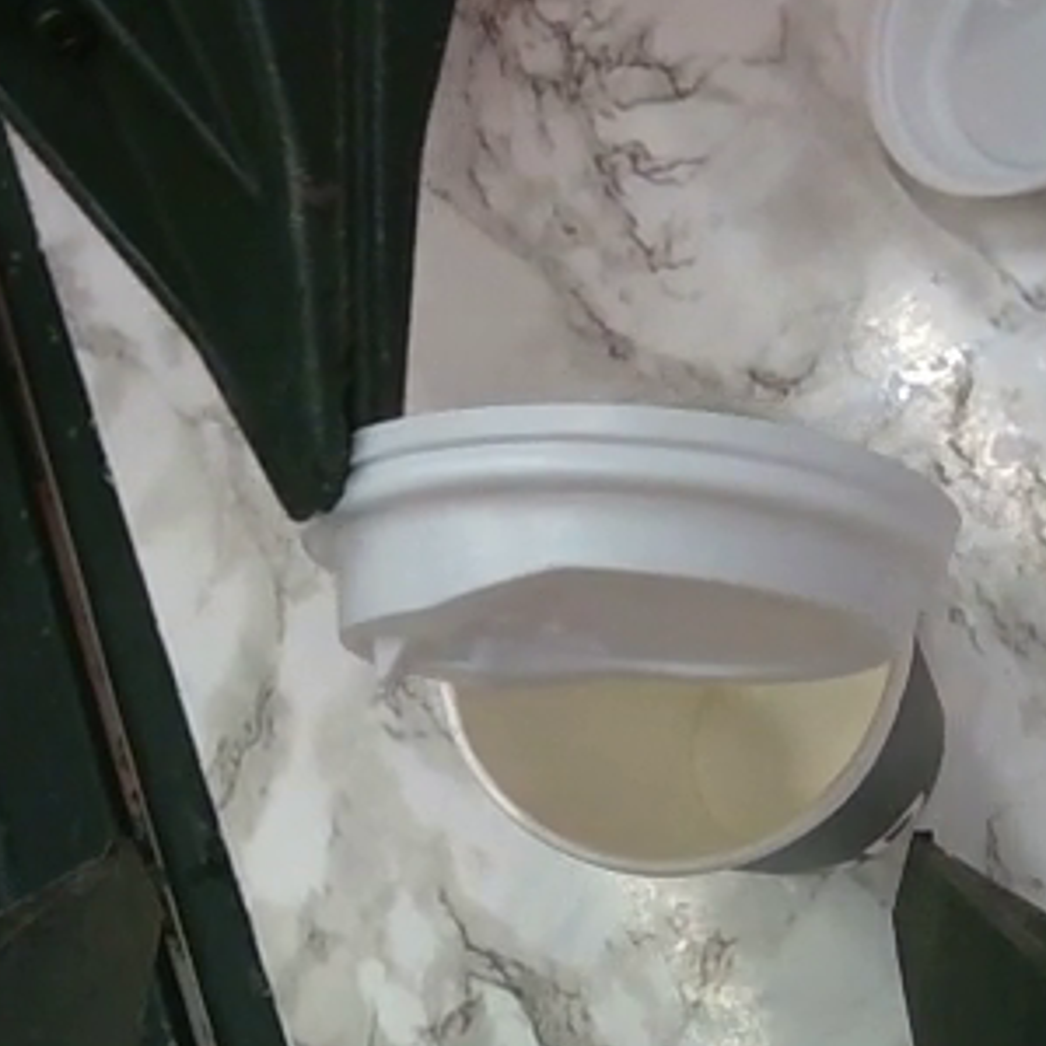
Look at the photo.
[request] Whats the length of the white lid near (554, 540)
(in cm) Tell me briefly.
[reply] I'd guess 8.2 cm.
[request] From where this photo was taken, how far away is the white lid near (554, 540)? (in cm) Tell me briefly.
[reply] 15.6 cm from the camera.
